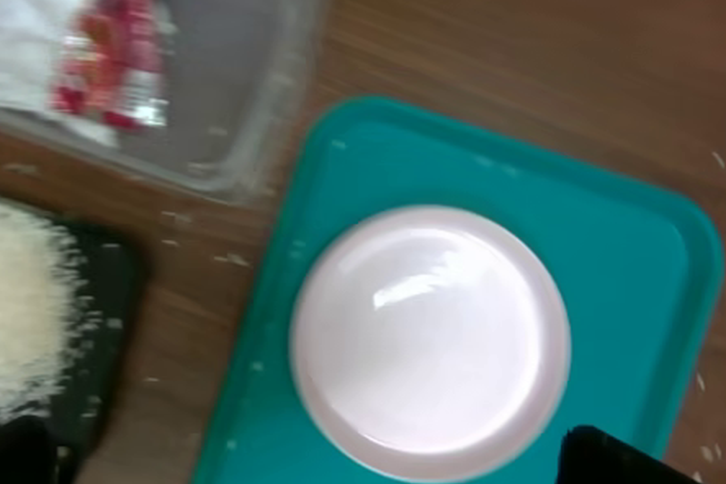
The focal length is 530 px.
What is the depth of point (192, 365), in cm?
38.3
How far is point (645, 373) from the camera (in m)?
0.382
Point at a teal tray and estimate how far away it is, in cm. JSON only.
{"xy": [623, 241], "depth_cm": 38.1}
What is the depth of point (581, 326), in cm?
38.2
